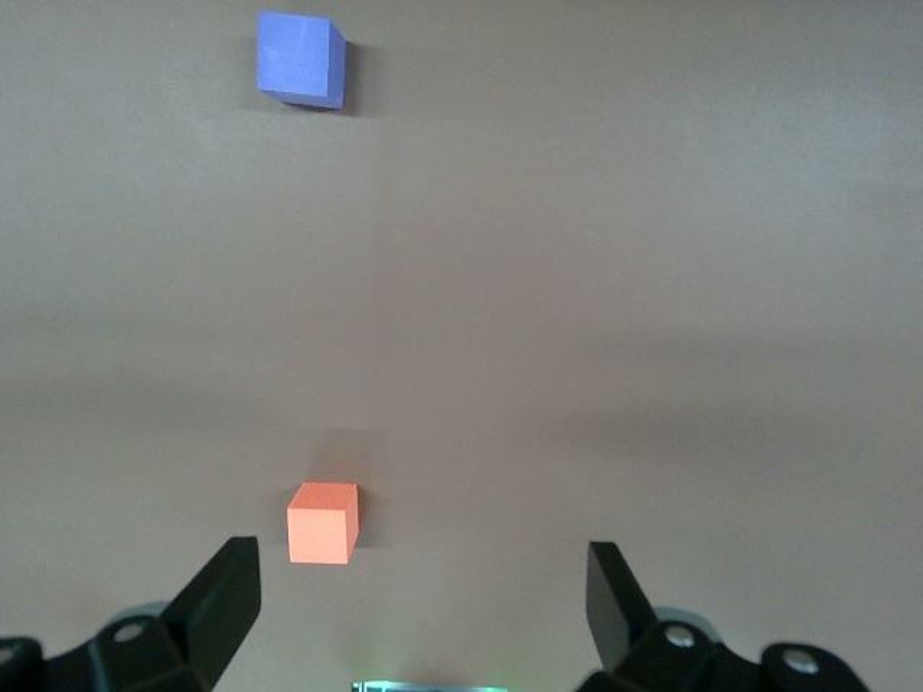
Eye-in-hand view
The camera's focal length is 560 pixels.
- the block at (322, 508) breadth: 3 inches.
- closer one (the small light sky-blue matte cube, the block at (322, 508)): The small light sky-blue matte cube.
